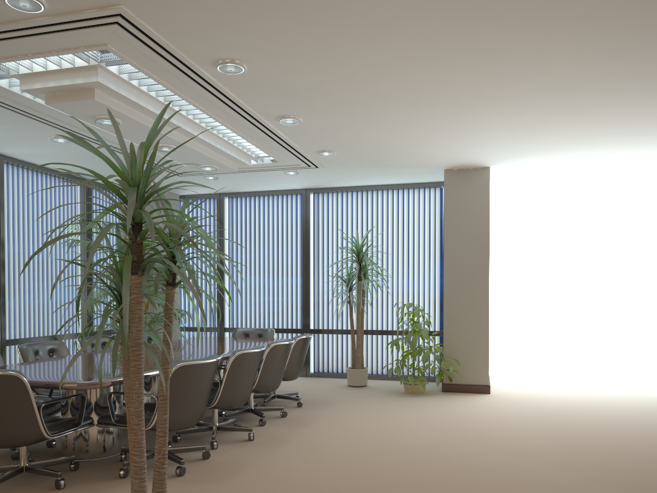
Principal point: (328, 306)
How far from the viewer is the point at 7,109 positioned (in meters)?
5.16

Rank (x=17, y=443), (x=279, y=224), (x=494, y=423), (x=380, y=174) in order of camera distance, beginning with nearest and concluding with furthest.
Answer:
(x=17, y=443) → (x=494, y=423) → (x=380, y=174) → (x=279, y=224)

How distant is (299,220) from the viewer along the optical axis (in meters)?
9.26

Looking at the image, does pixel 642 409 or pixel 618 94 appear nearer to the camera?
pixel 618 94

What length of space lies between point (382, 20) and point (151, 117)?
250cm

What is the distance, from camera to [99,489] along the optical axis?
3.89m

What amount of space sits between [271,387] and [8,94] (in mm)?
3558

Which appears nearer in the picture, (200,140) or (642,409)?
(200,140)

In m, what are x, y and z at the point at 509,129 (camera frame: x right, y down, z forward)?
(1.88, -1.83, 5.86)

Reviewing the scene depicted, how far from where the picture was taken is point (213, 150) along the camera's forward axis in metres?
6.29

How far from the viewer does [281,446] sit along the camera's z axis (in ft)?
16.4

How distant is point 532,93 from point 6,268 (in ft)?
20.8

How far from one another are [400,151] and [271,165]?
5.73 feet

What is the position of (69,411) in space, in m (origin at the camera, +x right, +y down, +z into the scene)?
(-2.10, 0.85, 4.58)

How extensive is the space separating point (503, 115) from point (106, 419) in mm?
4429

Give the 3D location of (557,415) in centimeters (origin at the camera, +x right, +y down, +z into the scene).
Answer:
(254, 120, 629)

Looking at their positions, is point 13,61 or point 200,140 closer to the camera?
point 13,61

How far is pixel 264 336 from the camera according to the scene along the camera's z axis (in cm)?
799

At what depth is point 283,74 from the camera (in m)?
4.37

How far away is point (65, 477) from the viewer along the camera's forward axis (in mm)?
4137

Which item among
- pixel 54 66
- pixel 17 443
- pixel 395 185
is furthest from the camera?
pixel 395 185

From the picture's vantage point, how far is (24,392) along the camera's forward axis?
3.67 m

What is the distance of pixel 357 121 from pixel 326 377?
463 centimetres
